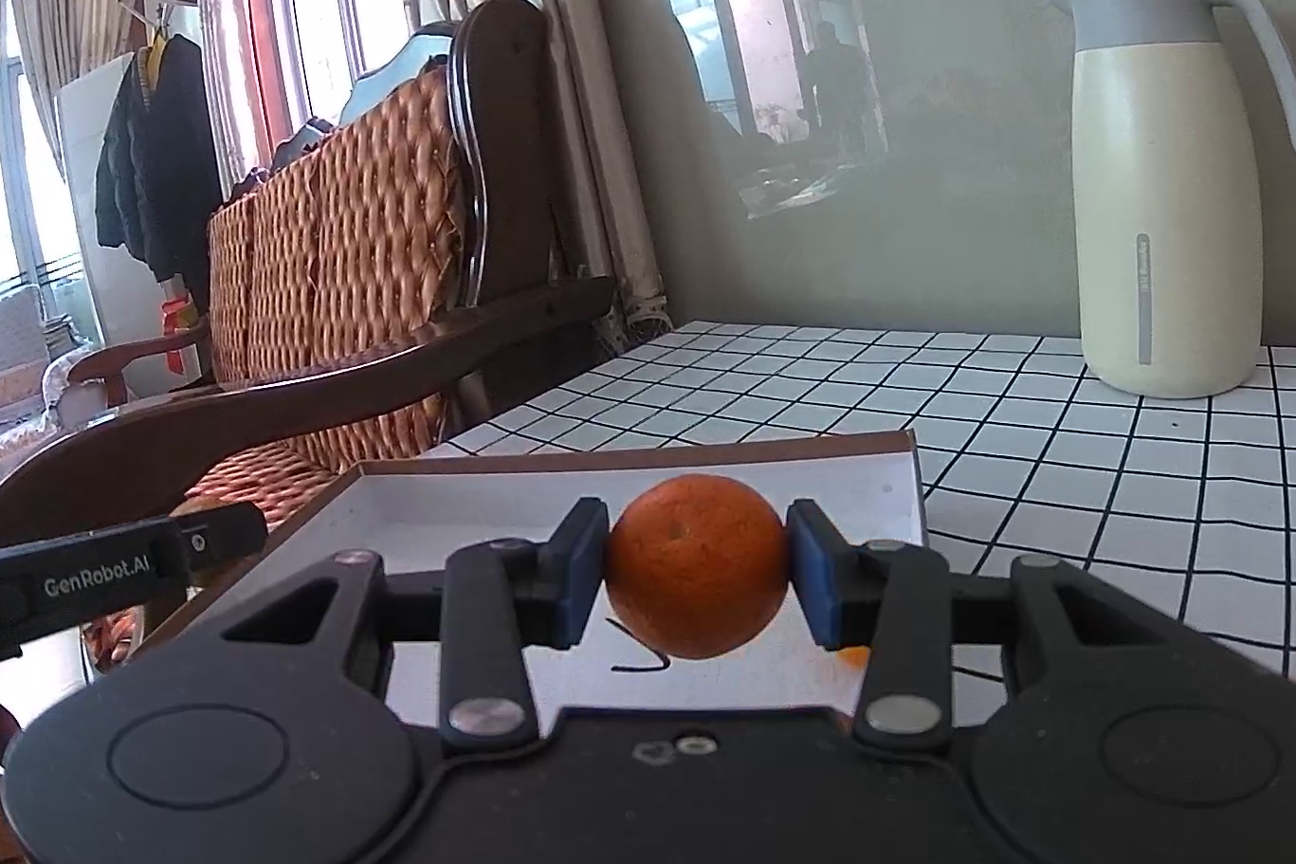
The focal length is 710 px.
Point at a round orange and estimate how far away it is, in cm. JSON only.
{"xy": [696, 557], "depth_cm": 11.5}
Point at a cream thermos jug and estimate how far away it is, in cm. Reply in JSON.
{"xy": [1165, 167], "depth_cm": 33.4}
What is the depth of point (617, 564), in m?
0.12
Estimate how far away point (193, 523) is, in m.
0.15
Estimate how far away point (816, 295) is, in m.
0.70
